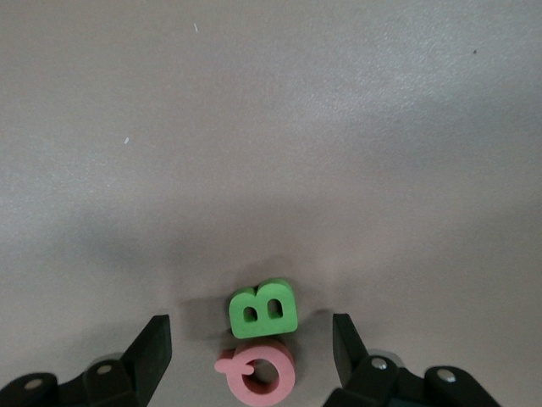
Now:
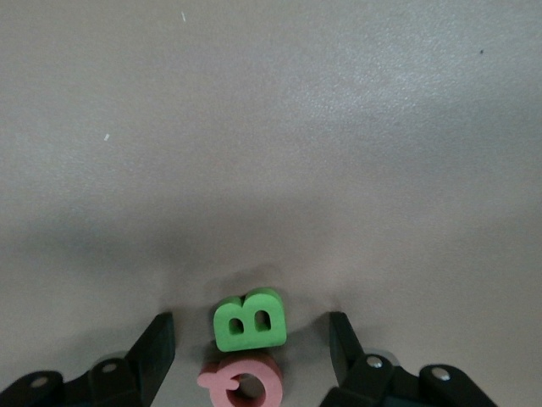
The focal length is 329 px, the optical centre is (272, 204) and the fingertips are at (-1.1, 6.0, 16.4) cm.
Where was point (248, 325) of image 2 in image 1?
[261, 313]
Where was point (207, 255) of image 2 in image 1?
[222, 249]
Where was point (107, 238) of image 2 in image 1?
[127, 235]
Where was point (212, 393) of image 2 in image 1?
[228, 378]
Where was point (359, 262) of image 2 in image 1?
[365, 252]
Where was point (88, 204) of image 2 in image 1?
[110, 203]
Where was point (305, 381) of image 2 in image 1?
[316, 366]
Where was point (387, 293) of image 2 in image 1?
[392, 281]
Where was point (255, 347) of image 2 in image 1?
[268, 333]
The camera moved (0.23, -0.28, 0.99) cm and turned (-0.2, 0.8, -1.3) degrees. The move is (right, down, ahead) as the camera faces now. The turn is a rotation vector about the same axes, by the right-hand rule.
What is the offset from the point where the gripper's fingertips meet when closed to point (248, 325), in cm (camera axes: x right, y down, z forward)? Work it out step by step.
In image 1: (261, 313)
Lens distortion: small
With the camera's turn undone = (261, 313) rotated by (0.2, -0.8, 1.3) degrees = (254, 311)
Parallax in y = 311 - 325 = -14 px
Pixels from centre = 311 - 204 = 107 px
Depth = (focal length * move down - pixels from centre * move ahead) / parallax = (329 * (-0.28) - 107 * 0.99) / (-14) = (-92.12 - 105.93) / (-14) = -198.05 / (-14) = 14.1 cm
Right of the camera = (x - centre x) * depth / focal length = (248 - 272) * 14.1 / 329 = -1.0 cm
Down from the camera = (y - centre y) * depth / focal length = (325 - 204) * 14.1 / 329 = 5.2 cm
Offset = (right, down, depth) - fingertips = (-1.0, 5.2, 14.1) - (-1.1, 6.0, 16.4) = (0.1, -0.8, -2.3) cm
Is that point where the fingertips would close? maybe
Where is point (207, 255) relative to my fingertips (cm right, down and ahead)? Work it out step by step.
In image 1: (222, 249)
Lens distortion: small
With the camera's turn undone = (222, 249) rotated by (0.2, -0.8, 1.3) degrees = (216, 247)
Parallax in x = 216 - 207 = 9 px, too small to triangulate
Depth ~ 14.7 cm
Right of the camera = (x - centre x) * depth / focal length = (207 - 272) * 14.7 / 329 = -2.9 cm
Down from the camera = (y - centre y) * depth / focal length = (255 - 204) * 14.7 / 329 = 2.3 cm
Offset = (right, down, depth) - fingertips = (-2.9, 2.3, 14.7) - (-1.1, 6.0, 16.4) = (-1.8, -3.7, -1.7) cm
Is that point where the fingertips would close? no
